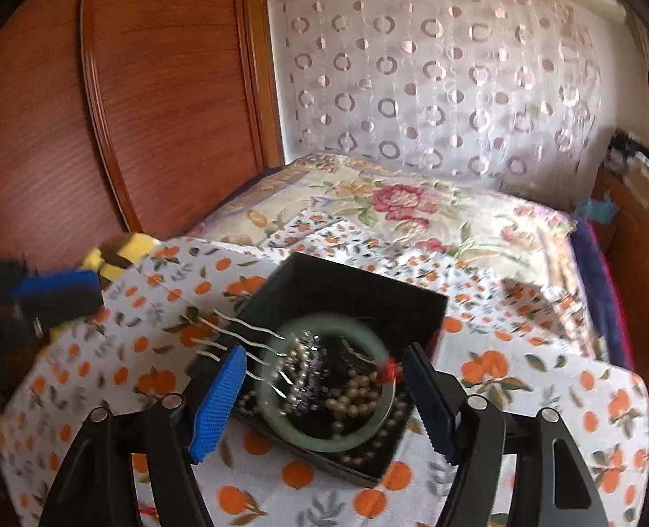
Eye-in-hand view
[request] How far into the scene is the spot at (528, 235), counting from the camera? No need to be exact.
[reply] 77cm
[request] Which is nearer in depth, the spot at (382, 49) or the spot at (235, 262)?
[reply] the spot at (235, 262)
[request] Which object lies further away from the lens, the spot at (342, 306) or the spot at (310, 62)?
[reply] the spot at (310, 62)
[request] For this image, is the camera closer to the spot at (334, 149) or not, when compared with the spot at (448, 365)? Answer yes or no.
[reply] no
